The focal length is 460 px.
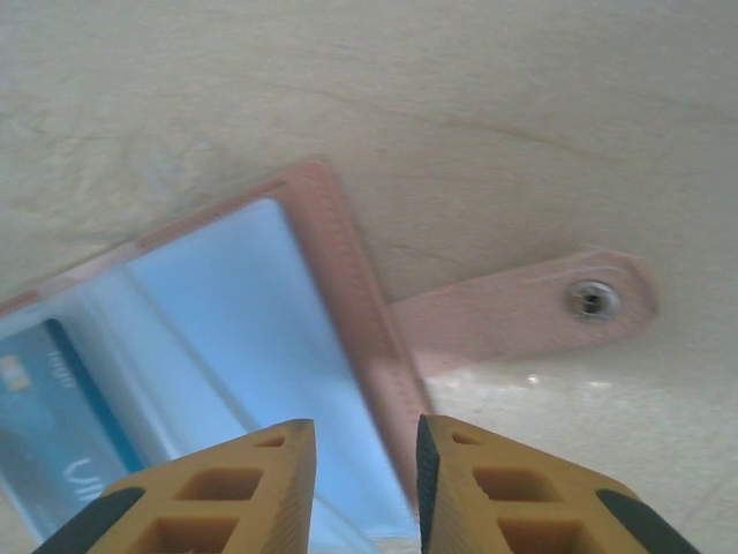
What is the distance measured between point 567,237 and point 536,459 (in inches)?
2.09

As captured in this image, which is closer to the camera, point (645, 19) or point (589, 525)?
point (589, 525)

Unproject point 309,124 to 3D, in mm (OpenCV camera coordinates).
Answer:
(-14, -36, 110)

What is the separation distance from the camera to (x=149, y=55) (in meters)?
0.114

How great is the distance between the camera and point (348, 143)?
0.357 feet

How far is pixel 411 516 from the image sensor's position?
13.2 cm

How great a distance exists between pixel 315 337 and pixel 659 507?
9.9 cm

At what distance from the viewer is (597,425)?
0.114 meters

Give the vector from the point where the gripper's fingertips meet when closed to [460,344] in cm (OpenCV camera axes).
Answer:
(2.3, -1.6, 2.3)

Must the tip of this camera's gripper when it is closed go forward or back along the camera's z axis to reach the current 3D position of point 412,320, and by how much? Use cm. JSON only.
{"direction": "forward", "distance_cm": 2.3}

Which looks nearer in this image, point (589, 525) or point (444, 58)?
point (589, 525)

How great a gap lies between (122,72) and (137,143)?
0.059 ft

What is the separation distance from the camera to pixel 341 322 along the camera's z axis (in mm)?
119

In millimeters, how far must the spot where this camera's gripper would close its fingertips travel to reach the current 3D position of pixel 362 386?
30

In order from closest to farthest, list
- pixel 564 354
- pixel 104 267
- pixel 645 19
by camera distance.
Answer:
pixel 645 19
pixel 564 354
pixel 104 267

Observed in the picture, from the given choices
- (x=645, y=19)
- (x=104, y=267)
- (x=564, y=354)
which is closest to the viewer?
(x=645, y=19)

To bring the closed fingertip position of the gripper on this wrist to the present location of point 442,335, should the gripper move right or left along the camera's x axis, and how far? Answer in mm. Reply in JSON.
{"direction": "right", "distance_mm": 19}

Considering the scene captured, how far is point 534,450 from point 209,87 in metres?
0.108

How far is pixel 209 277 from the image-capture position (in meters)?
0.122

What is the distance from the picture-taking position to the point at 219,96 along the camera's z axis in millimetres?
113

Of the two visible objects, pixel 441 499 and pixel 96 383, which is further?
pixel 96 383

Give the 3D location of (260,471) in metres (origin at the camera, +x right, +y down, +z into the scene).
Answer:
(-0.016, 0.031, 0.070)

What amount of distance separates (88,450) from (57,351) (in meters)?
0.035

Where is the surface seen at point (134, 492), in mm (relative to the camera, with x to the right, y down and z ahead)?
(-32, 30, 63)

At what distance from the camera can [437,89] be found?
101mm

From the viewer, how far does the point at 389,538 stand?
138 millimetres

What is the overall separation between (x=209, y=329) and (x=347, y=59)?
79 millimetres
